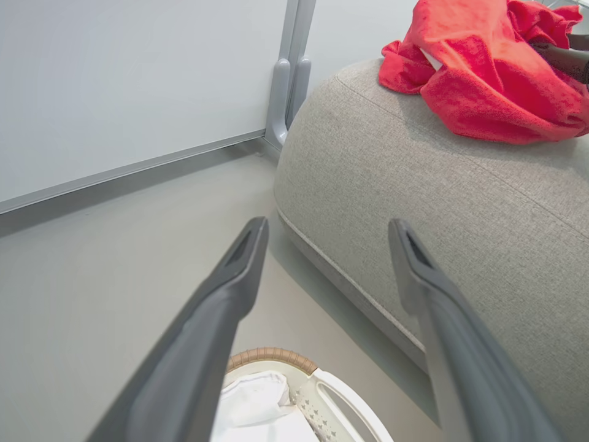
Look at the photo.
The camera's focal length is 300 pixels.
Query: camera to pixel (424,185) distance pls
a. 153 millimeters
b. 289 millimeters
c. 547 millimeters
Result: b. 289 millimeters
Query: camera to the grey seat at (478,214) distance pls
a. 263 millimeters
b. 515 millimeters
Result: a. 263 millimeters
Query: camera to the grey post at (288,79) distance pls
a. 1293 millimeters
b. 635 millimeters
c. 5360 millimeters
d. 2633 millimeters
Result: b. 635 millimeters
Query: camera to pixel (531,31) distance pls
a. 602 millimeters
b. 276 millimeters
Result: b. 276 millimeters
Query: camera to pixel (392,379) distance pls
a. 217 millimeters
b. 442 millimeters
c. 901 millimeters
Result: b. 442 millimeters
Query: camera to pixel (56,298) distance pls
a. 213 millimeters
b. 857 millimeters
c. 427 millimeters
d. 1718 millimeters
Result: c. 427 millimeters
